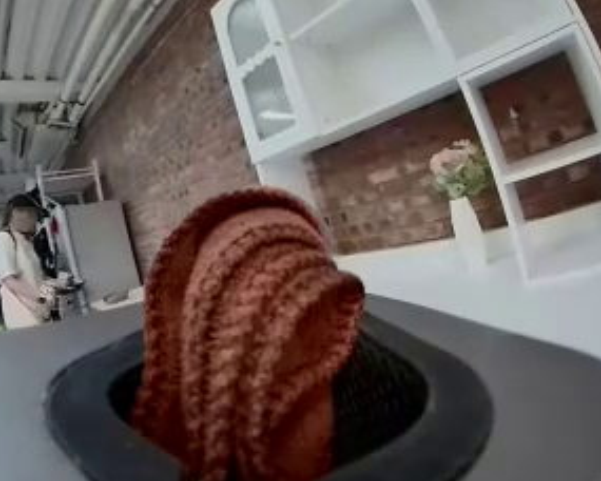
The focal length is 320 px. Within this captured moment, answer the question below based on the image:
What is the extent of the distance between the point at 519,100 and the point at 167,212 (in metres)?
2.174

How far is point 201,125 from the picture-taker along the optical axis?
1.710m

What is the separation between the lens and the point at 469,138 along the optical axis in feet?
3.004

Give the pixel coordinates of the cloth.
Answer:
[239,336]

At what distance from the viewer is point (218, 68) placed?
4.902 ft

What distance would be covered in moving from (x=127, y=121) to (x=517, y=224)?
2747 millimetres

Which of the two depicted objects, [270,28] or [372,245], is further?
[372,245]

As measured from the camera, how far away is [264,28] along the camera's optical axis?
86.5cm

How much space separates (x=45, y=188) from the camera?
274.8 centimetres

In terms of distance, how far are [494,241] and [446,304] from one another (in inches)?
10.51

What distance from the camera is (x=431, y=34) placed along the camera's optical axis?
0.611 meters

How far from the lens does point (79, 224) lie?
7.742 ft

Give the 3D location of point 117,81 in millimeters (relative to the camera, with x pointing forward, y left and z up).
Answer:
(2334, 1671, 1338)

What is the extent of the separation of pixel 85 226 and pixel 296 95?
2379 mm

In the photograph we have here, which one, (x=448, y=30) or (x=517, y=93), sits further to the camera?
(x=517, y=93)

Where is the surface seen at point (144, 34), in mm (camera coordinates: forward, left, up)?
(1829, 1165, 1445)

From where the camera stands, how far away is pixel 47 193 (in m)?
2.856

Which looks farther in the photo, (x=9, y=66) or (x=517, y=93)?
(x=9, y=66)
